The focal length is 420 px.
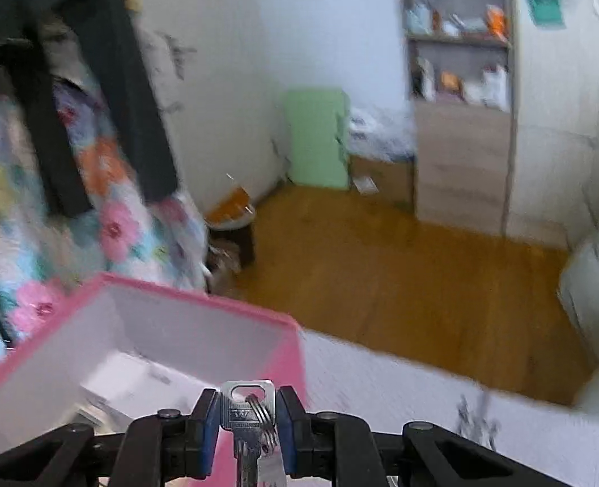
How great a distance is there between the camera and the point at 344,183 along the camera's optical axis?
2.473 metres

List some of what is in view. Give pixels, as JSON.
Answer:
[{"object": "ring", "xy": [260, 415]}]

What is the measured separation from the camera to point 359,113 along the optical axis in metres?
2.138

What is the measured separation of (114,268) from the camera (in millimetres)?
1094

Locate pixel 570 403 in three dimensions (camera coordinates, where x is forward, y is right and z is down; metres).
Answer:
(1.058, 0.874, 0.457)

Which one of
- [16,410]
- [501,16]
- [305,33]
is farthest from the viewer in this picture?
[305,33]

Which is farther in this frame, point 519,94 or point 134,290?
point 519,94

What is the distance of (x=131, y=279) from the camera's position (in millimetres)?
345

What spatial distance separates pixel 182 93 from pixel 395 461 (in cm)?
185.0

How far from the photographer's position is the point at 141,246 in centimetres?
113.0

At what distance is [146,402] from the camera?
309 millimetres

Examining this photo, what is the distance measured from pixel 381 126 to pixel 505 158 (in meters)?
0.643

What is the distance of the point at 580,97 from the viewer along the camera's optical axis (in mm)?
1398

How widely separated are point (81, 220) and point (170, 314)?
794 millimetres

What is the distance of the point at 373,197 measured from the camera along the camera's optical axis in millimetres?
2283

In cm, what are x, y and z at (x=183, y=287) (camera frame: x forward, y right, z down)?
(122.9, -34.7, 12.8)

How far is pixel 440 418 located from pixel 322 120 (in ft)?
7.235

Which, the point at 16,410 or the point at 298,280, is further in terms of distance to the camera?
the point at 298,280
